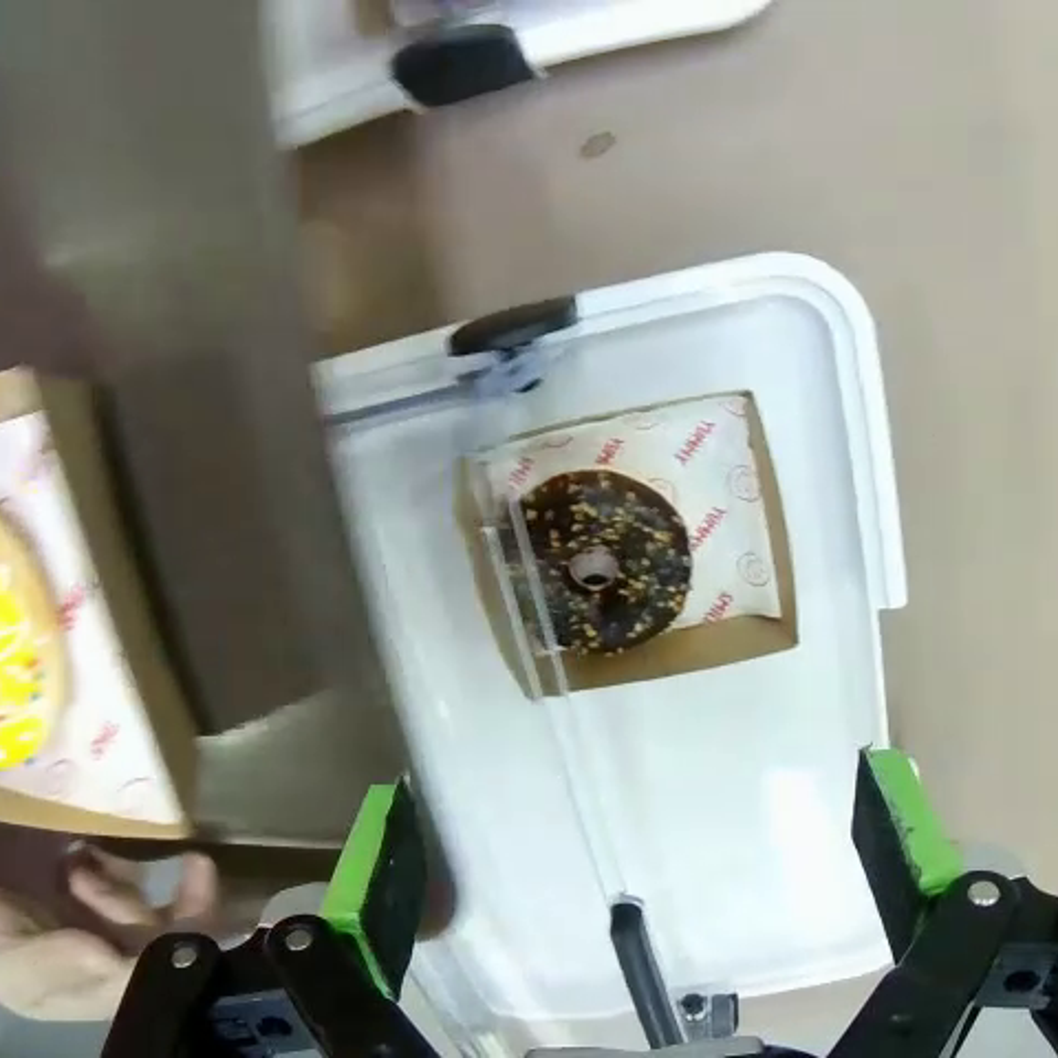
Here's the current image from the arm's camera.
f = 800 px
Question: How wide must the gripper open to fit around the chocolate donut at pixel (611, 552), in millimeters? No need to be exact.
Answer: 70mm

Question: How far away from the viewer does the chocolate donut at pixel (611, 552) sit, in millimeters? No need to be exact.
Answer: 368mm

